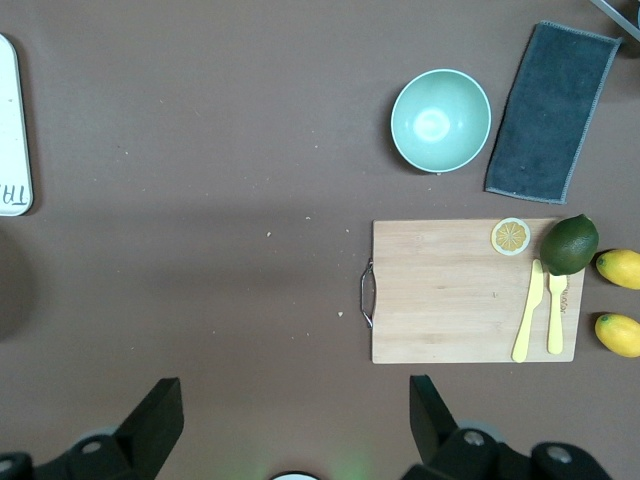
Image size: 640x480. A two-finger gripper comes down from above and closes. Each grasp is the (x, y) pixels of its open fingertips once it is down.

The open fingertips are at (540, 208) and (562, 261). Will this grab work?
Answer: No

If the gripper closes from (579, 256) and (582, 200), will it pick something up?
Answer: No

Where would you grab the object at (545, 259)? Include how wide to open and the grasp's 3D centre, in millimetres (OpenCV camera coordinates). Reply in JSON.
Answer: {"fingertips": [[547, 225], [570, 276]], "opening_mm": 86, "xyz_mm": [341, 14, 553]}

